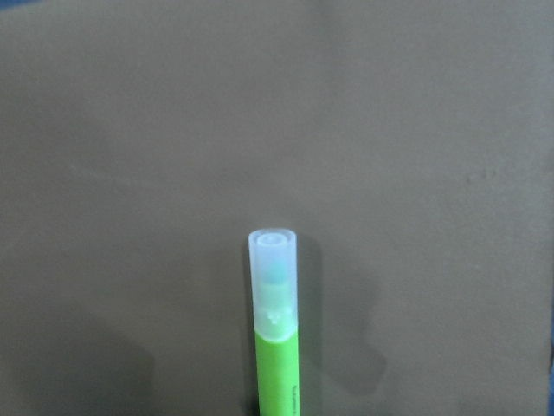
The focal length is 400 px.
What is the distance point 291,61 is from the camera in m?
0.12

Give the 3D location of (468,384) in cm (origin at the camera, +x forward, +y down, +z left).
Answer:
(16.1, 7.0, -7.7)

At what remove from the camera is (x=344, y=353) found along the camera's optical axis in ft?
0.51

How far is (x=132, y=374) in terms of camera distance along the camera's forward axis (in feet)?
0.53

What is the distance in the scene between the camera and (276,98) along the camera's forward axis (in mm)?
125

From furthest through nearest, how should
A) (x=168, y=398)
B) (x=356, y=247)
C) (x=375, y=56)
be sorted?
1. (x=168, y=398)
2. (x=356, y=247)
3. (x=375, y=56)

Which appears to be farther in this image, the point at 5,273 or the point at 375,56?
the point at 5,273

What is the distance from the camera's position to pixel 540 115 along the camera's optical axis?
4.98 inches

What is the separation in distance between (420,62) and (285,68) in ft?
0.13

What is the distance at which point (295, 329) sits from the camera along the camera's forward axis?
0.14 metres

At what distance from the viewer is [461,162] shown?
0.432 feet

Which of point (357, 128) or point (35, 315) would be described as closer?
point (357, 128)

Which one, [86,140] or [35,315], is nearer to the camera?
[86,140]

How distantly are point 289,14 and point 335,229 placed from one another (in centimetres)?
7.0

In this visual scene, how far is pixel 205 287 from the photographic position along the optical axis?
0.15 metres

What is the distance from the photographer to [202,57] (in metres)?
0.12

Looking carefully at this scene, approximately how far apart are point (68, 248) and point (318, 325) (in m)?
0.10

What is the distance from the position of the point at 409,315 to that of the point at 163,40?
0.417 ft

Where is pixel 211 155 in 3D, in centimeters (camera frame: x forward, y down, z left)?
(13.1, -1.8, 2.1)

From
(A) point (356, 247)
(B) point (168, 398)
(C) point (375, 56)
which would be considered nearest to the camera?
(C) point (375, 56)

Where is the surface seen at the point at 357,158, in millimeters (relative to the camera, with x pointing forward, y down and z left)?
(131, -17, -26)

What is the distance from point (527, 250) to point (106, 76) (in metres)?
0.15

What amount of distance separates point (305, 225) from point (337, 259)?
0.68 inches
